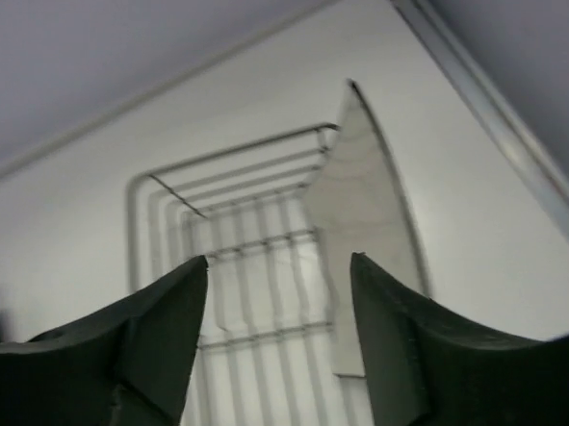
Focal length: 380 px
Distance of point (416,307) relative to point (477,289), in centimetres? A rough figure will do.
37 centimeters.

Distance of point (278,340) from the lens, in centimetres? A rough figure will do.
44 centimeters.

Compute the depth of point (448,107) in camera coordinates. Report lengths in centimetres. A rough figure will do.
49 centimeters.

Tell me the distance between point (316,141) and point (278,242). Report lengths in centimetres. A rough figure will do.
15 centimeters.

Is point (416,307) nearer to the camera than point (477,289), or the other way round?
Point (416,307).

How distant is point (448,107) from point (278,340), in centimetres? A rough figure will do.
36 centimeters.

